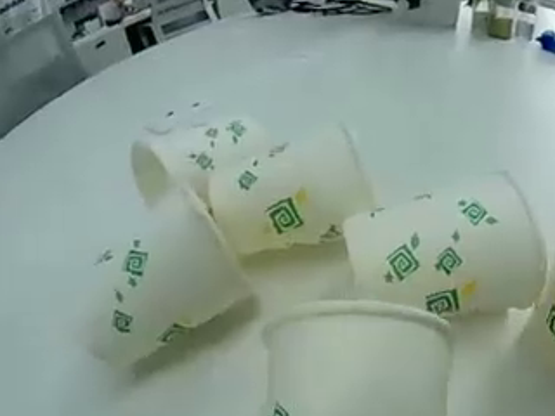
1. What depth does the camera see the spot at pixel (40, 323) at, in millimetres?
225
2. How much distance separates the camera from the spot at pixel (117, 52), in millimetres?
2328
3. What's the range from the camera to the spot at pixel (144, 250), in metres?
0.160
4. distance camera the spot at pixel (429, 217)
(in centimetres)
14.7
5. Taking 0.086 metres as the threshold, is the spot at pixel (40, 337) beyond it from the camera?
yes
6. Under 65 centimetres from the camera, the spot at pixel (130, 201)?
yes
